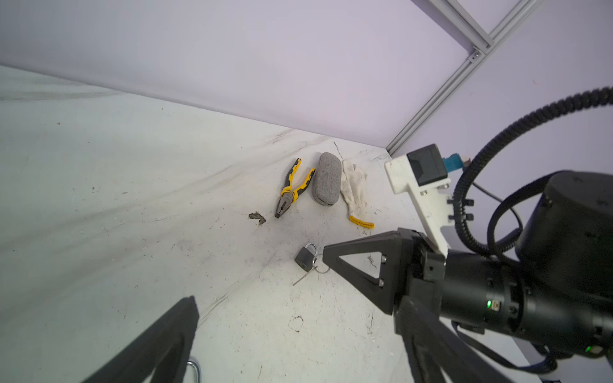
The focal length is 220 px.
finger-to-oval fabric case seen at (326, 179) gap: 40.6 cm
